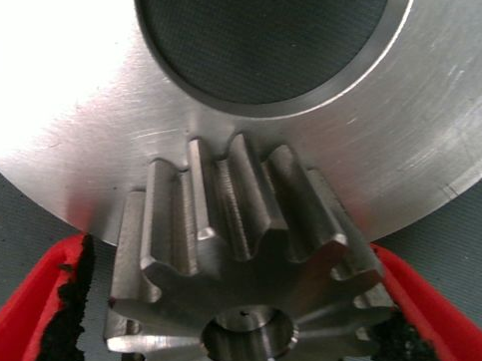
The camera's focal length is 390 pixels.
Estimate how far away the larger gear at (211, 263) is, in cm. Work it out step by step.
Physical size ≈ 4.5 cm
Edges: (116, 263), (378, 263)
Size in pixels = 378 - 116 = 262 px
Depth = focal length * physical size / size in pixels = 390 * 4.5 / 262 = 6.7 cm
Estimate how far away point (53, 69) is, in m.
0.07
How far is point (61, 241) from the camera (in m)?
0.09
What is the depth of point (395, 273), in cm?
7.7
